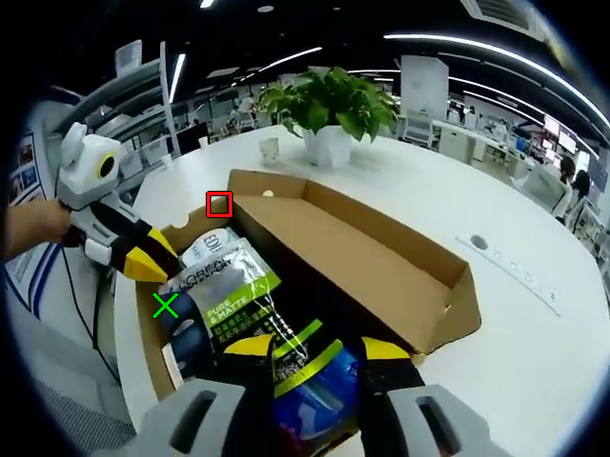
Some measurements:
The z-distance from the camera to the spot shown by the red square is 10.2 inches.
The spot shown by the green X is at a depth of 5.8 inches.
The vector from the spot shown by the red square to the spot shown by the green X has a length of 6.3 inches.
